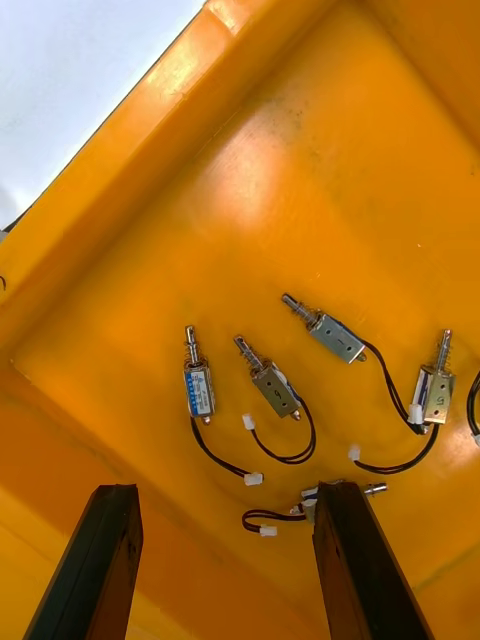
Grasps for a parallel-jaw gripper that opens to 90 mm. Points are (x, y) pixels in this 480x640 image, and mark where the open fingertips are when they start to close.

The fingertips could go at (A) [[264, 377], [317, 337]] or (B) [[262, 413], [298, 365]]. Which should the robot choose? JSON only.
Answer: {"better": "B", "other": "finger_hits_object"}

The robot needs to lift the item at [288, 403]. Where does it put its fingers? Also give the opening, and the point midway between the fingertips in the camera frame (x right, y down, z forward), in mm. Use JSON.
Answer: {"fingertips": [[238, 388], [292, 352]], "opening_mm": 38, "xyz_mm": [20, 35, 227]}

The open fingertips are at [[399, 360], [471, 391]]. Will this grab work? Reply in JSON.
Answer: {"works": true}

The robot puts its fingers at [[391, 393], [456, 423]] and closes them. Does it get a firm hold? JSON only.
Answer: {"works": true}

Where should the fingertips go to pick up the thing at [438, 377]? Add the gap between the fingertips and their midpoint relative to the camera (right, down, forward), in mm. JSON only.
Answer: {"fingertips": [[388, 369], [452, 453]], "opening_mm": 70, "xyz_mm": [113, 61, 232]}

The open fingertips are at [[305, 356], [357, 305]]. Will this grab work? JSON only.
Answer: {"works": true}

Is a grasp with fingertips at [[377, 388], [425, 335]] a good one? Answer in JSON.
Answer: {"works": false, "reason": "misses"}

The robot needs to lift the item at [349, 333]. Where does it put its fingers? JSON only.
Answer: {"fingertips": [[297, 346], [341, 296]]}

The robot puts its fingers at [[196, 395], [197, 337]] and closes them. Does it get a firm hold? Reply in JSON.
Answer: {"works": false, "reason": "too_narrow"}

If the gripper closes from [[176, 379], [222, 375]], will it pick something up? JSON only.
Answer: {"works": true}

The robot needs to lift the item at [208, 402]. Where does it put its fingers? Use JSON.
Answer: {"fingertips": [[167, 371], [227, 363]]}

